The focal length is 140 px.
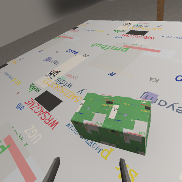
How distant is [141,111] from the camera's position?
159 mm

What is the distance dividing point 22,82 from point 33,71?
5.4 centimetres

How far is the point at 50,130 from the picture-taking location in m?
0.237

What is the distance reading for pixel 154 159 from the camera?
0.159 m

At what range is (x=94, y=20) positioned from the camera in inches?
27.25

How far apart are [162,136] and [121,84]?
0.128 meters

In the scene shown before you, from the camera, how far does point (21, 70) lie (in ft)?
1.491

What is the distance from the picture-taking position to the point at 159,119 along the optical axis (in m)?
0.194

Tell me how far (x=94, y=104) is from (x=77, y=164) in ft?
0.264

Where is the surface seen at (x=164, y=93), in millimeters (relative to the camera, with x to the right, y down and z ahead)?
(127, 4, 228)

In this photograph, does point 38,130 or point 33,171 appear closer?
point 33,171

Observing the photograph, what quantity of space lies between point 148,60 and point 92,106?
0.675 ft

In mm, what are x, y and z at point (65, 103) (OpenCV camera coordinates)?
(-50, 25, 278)

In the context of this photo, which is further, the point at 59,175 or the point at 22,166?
the point at 22,166

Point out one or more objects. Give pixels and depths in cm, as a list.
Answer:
- box (114, 121): 15.9 cm

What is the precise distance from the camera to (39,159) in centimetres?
20.2

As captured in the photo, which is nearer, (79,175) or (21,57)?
(79,175)

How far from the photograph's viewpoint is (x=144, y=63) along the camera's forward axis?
309 mm
